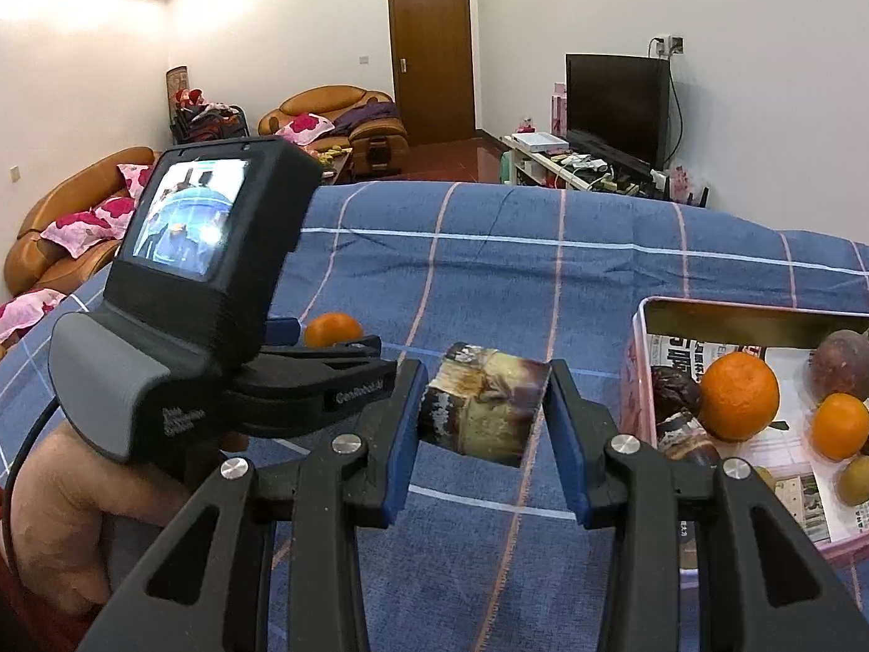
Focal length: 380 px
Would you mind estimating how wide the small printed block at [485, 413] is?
2.9 cm
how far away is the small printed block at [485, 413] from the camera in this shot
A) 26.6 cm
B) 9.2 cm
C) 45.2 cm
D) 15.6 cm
B) 9.2 cm
